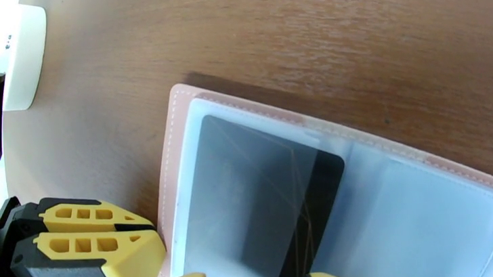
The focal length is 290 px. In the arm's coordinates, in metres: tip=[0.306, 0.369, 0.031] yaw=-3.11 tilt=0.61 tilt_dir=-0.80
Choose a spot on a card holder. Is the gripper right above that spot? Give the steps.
Card holder: pixel (420, 229)
Going straight down, the gripper lands at: (285, 262)
Gap right in the picture ≈ 0.049 m
Gap up in the picture ≈ 0.016 m
Picture right, in the arm's axes = (cos(yaw), sin(yaw)) = (cos(-3.11), sin(-3.11)) = (-1.000, -0.032)
Picture up, in the arm's axes = (-sin(yaw), cos(yaw)) = (0.032, -1.000)
Move = gap right · picture right + gap up · picture up = 0.049 · (-1.000, -0.032) + 0.016 · (0.032, -1.000) = (-0.048, -0.018) m
Target = tip + move = (0.306, 0.369) + (-0.048, -0.018) = (0.258, 0.351) m
Distance to move = √((-0.048)² + (-0.018)²) = 0.051 m
Lined up (within 0.02 m)? 0.051 ≥ 0.02, so no
